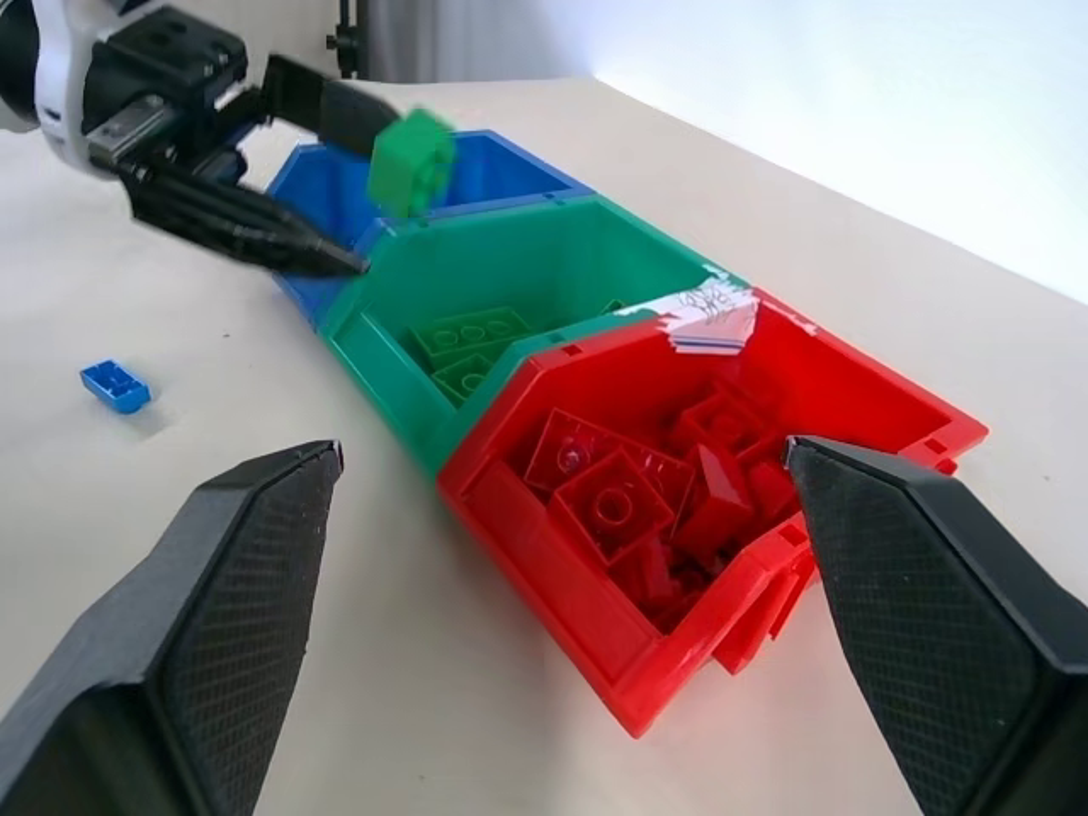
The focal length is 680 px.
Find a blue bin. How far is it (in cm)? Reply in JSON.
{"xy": [497, 177], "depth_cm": 45.0}
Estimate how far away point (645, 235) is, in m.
0.36
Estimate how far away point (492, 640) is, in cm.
24.4
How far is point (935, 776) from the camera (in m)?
0.07
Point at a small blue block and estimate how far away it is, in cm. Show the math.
Location: (107, 381)
Edge pixels: (89, 367), (142, 407)
Size in pixels = √((142 - 89)² + (407 - 367)²) = 66 px
Real size ≈ 3.2 cm
Depth = focal length · real size / size in pixels = 680 · 3.2 / 66 = 33.0 cm
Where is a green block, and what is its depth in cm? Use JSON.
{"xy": [556, 237], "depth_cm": 38.0}
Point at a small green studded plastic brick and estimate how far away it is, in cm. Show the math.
Location: (413, 148)
Edge pixels: (403, 216), (421, 109)
Size in pixels = √((421 - 403)² + (216 - 109)²) = 109 px
Real size ≈ 4.1 cm
Depth = focal length · real size / size in pixels = 680 · 4.1 / 109 = 25.6 cm
